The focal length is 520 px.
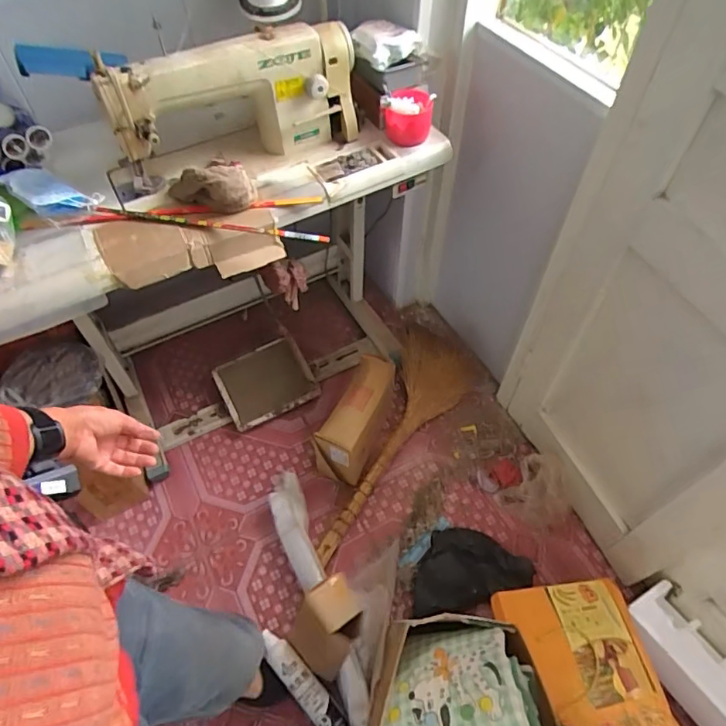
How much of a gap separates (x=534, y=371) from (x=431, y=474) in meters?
0.392

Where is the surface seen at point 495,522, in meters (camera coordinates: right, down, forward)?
(0.347, 0.418, 1.352)

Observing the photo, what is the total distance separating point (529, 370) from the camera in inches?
53.31

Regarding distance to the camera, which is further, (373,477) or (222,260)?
(373,477)

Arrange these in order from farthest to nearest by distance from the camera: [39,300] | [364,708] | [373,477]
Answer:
[373,477] > [364,708] > [39,300]

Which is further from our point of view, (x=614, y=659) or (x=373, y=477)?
(x=373, y=477)

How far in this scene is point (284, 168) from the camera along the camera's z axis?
1063 mm

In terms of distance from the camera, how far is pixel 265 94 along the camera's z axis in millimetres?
1006

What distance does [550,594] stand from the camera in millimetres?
1117

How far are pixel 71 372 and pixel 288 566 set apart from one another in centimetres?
72.9

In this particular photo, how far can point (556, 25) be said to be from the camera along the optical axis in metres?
1.268

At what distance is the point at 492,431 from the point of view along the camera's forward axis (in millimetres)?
1486

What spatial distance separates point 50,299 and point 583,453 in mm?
1218

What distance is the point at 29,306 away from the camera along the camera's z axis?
2.959 ft

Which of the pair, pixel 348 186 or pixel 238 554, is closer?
pixel 348 186

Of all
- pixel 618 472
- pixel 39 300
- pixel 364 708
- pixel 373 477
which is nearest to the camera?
pixel 39 300

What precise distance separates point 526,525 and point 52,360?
4.177 ft

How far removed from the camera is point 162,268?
0.951 metres

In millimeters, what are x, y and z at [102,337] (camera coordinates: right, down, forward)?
(-685, -68, 1353)

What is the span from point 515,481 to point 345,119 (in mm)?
989

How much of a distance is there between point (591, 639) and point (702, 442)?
46.6cm

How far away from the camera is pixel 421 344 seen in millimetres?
1632

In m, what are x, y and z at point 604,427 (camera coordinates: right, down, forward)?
(0.569, 0.152, 1.218)
